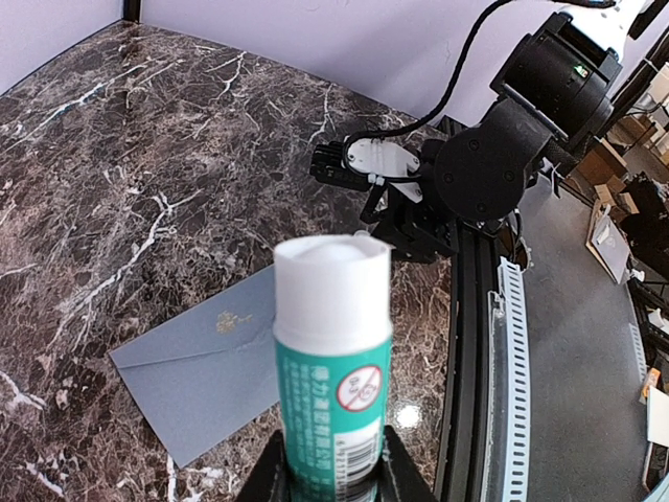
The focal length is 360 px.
So how much further back is the point at (305, 174) than the green-and-white glue stick at (332, 356), then? Give it in cm.
38 cm
Looking at this photo, is the point at (307, 476) farther from the camera than the point at (478, 96)? Reply YES or NO.
NO
Please verify whether the lens is less than 10 cm from the point at (187, 354). Reply YES or NO.
NO
distance camera the point at (285, 127)
Give it in cm.
48 cm
